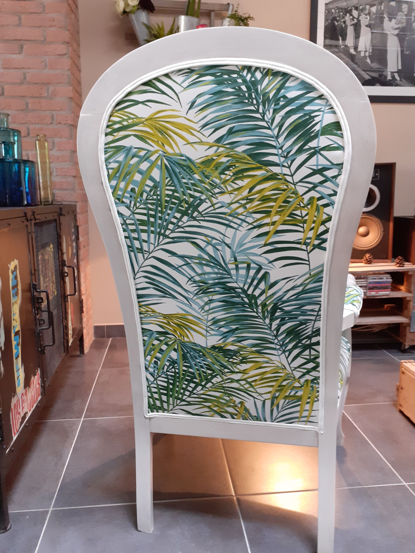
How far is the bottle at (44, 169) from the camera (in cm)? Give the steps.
Endpoints: (41, 134), (47, 204)
Physical size ≈ 31.7 cm
Apparent size = √((47 - 41)² + (204 - 134)²) = 70 px
Focal length ≈ 430 px
Depth = focal length · physical size / apparent size = 430 · 31.7 / 70 = 194.7 cm
